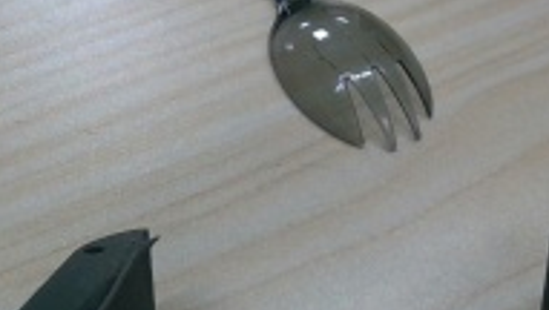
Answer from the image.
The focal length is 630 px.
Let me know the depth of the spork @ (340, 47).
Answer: 14.3cm
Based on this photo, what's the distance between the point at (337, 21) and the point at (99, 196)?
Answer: 6.7cm
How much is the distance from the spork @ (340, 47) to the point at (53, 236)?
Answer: 7.3cm
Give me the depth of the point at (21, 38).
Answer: 15.0cm
